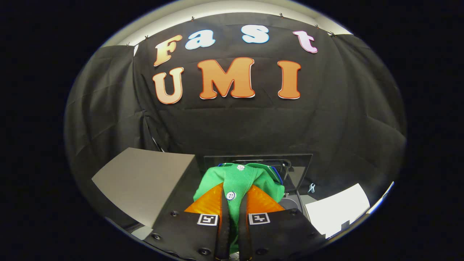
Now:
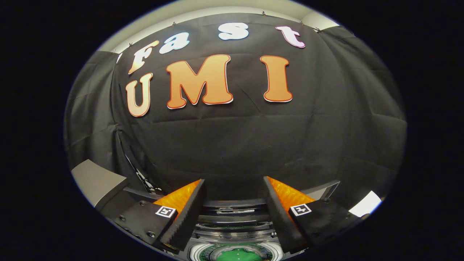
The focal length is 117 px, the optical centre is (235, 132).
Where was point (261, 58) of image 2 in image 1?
[278, 63]
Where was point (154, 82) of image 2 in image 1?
[185, 75]
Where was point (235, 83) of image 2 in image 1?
[256, 82]
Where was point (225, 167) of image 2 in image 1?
[243, 146]
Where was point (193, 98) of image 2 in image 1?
[223, 92]
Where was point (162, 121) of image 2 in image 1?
[194, 108]
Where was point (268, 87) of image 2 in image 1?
[282, 87]
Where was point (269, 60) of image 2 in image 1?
[285, 64]
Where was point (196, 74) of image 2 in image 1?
[226, 72]
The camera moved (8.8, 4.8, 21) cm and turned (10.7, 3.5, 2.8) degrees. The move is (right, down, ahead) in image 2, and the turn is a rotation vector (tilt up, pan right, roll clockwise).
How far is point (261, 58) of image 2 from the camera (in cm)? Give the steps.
In image 1: (278, 63)
Lens distortion: too large to triangulate
Depth ≈ 54.2 cm
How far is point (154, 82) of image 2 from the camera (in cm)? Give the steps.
In image 1: (185, 75)
Lens distortion: too large to triangulate
Depth ≈ 55.8 cm
